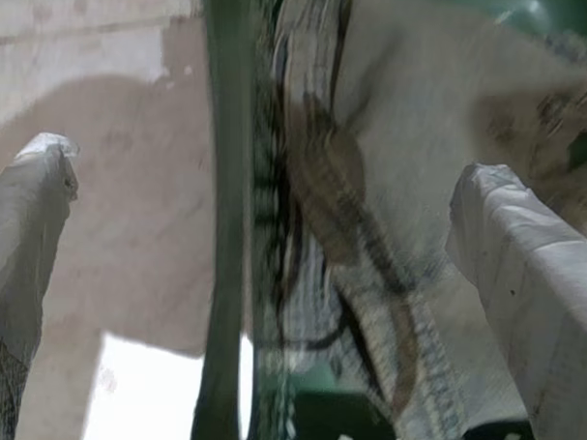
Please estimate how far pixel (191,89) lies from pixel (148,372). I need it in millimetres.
218
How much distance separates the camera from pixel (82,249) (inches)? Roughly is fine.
18
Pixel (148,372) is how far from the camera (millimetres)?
467
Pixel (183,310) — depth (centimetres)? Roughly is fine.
47
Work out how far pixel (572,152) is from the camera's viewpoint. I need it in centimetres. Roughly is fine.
35
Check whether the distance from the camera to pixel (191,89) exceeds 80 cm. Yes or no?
No
